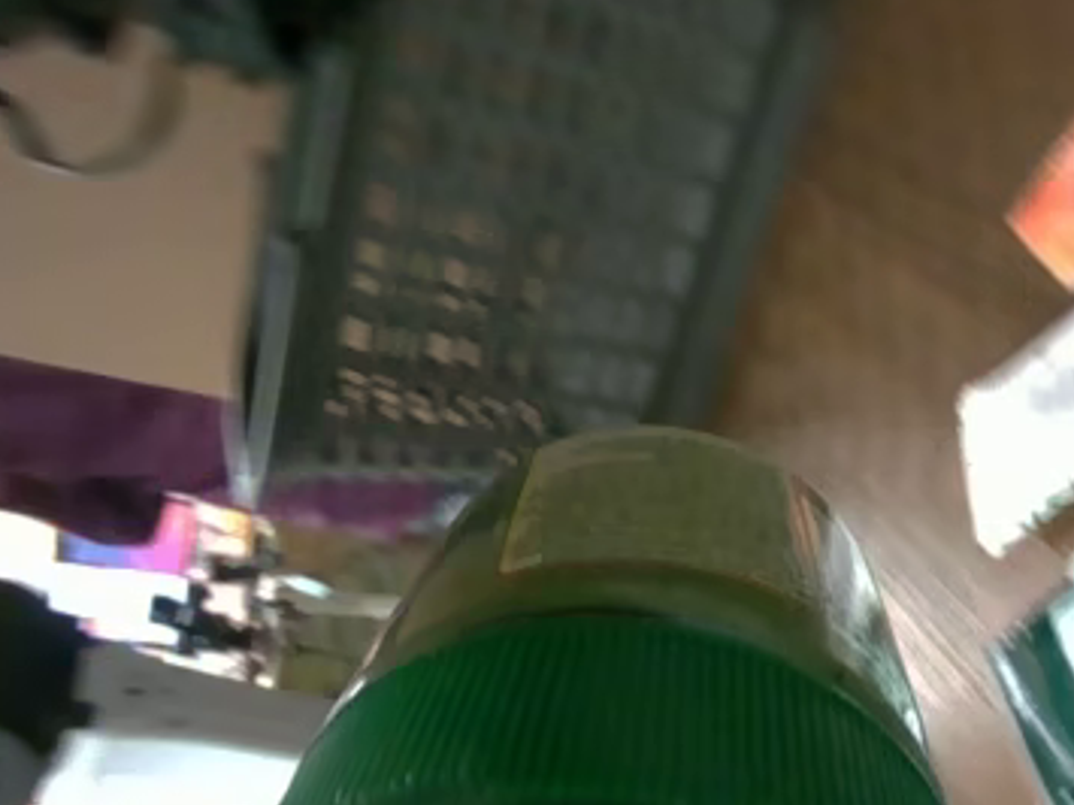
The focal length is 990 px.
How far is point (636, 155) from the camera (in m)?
0.561
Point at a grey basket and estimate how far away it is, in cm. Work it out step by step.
Pixel: (533, 164)
Edges: (264, 245), (754, 245)
Span in the image = 754 − 264 = 490 px
Physical span ≈ 29.1 cm
Distance from the camera = focal length × physical span ÷ span in the image = 990 × 29.1 ÷ 490 = 58.8 cm
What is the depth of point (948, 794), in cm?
42.8
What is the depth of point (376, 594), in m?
2.351
